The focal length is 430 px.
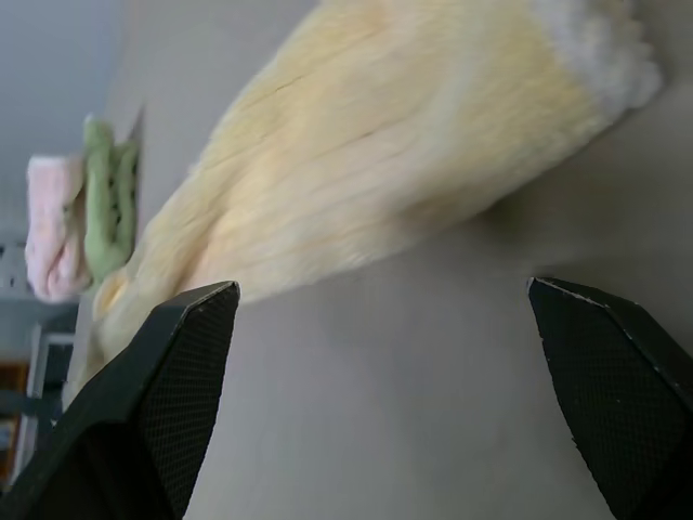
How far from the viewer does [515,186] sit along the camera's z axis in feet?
0.334

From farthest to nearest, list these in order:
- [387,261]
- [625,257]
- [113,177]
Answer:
[113,177] → [387,261] → [625,257]

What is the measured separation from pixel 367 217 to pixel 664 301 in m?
0.080

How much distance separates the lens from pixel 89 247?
0.434 metres

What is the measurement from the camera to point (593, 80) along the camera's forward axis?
8.8cm

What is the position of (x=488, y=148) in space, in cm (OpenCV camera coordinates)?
(3.5, -2.6, 10.2)

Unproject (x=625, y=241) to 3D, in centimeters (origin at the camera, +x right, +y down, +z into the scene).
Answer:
(5.8, -0.4, 8.7)

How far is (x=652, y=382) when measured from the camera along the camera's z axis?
61mm

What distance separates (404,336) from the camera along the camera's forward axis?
0.129 metres

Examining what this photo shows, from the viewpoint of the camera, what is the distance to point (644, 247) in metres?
0.085

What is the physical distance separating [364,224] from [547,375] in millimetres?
70

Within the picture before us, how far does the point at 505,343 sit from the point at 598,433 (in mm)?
31

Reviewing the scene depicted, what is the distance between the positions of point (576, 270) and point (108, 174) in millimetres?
453

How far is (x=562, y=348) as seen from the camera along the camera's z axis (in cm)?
8.3

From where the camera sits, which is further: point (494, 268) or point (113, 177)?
point (113, 177)

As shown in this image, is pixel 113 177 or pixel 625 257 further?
pixel 113 177

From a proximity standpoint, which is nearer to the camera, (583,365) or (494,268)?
(583,365)

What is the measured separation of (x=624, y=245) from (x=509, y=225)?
0.024m

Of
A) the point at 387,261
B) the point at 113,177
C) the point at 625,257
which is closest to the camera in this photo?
the point at 625,257

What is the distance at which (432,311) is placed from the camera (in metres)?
0.121

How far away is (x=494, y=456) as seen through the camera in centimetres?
9.9

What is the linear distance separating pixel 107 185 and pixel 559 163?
1.451 feet

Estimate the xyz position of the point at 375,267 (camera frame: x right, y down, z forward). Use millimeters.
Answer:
(11, 2, 140)
